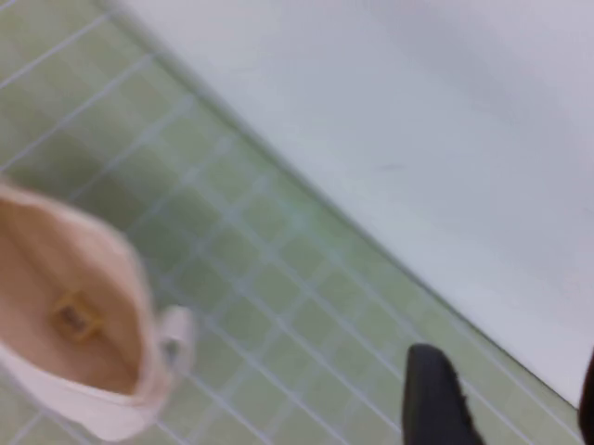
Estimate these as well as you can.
Given pixel (183, 123) and the eraser at pixel (75, 316), return the one closer to the camera.
The eraser at pixel (75, 316).
Quick one: depth of pixel (70, 173), in inches?
17.8 in.
For this image, determine the depth of pixel (387, 125). Answer in inches.
16.9 in.
does the camera sit more than 9 in from pixel (387, 36)
Yes.
Find the depth of pixel (368, 257). Answer in inches.
21.5 in.
Report the point-to-point distance between pixel (528, 209) and the eraser at pixel (75, 316). Answer in inches.
13.3 in.
